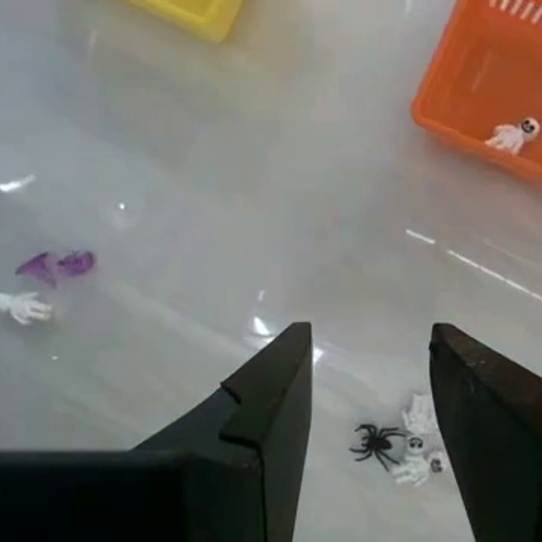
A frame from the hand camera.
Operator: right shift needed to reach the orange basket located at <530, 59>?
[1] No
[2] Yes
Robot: 2
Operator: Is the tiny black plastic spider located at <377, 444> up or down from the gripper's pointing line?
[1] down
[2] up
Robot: 1
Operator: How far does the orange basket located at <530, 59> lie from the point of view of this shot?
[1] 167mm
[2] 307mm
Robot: 2
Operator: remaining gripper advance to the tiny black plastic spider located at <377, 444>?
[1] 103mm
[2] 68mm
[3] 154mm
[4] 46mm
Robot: 3
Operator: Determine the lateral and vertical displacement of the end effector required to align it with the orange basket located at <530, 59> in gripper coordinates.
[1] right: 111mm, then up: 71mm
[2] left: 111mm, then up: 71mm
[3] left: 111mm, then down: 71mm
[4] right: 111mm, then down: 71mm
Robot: 1
